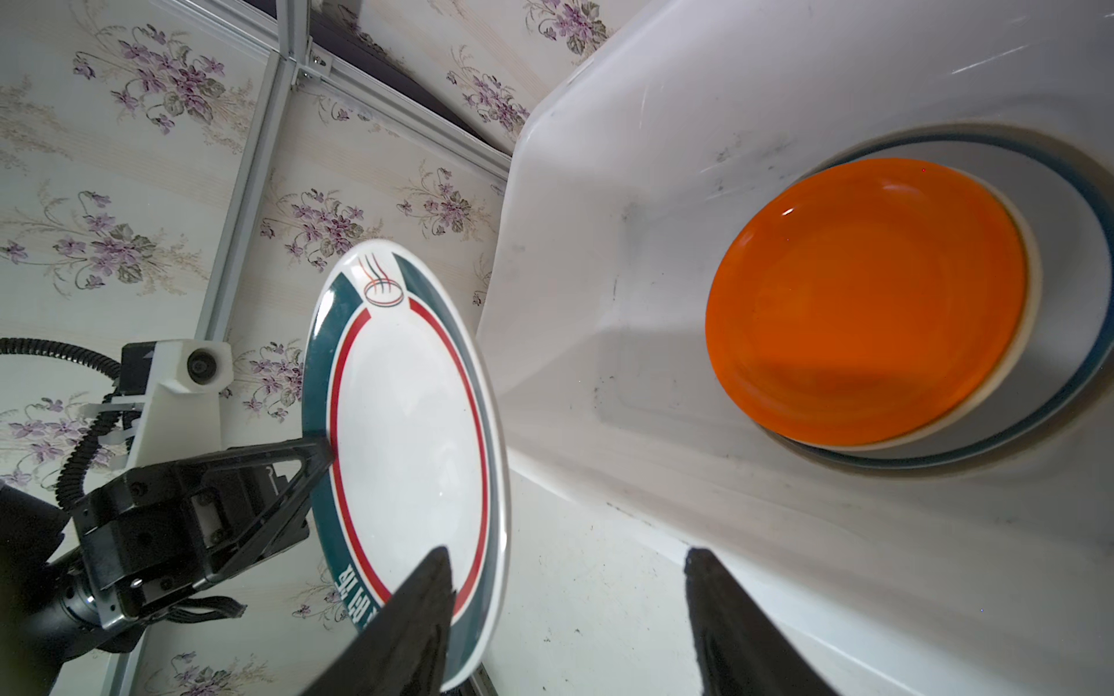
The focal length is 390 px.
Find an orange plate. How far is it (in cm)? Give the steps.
Position in the image: (869, 302)
Opposite edges: (776, 198), (959, 405)
Apparent size = sqrt((959 - 776)**2 + (405 - 198)**2) = 276 px
Physical size ~ 14.8 cm
Distance from the camera = focal length * physical size / apparent size = 390 * 14.8 / 276 = 20.9 cm
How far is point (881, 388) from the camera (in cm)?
19.7
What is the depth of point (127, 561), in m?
0.197
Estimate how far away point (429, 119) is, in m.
0.670
